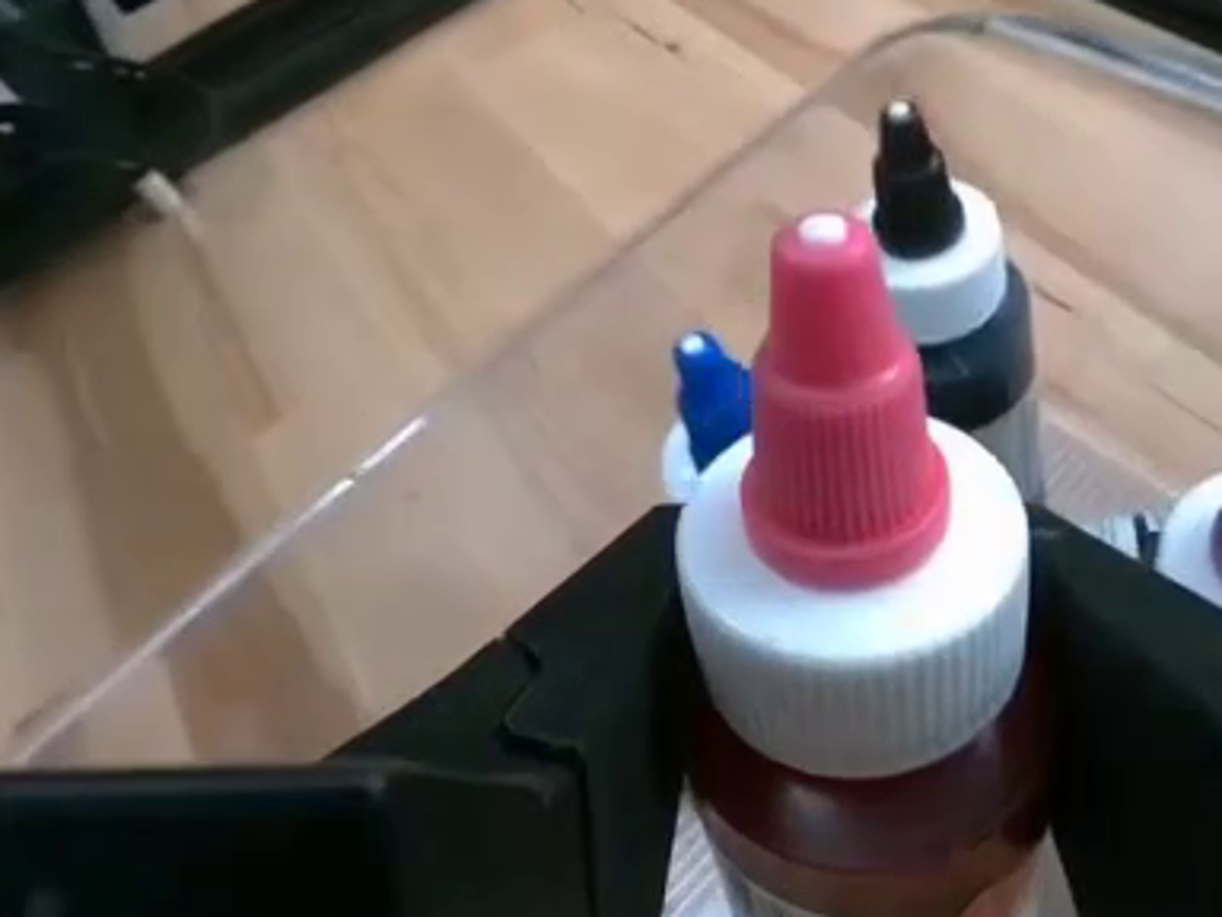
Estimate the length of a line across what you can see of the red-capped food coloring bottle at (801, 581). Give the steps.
Real size ≈ 2.5 cm
Endpoints: (681, 589), (1024, 569)
Apparent size = sqrt((1024 - 681)^2 + (589 - 569)^2) = 344 px
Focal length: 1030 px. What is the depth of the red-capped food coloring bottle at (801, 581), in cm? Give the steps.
Distance from the camera = focal length * real size / apparent size = 1030 * 2.5 / 344 = 7.5 cm
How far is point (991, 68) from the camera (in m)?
0.350
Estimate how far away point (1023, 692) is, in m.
0.085
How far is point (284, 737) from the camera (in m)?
0.259
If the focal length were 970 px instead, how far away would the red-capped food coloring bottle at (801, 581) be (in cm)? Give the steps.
Distance from the camera = focal length * real size / apparent size = 970 * 2.5 / 344 = 7.0 cm
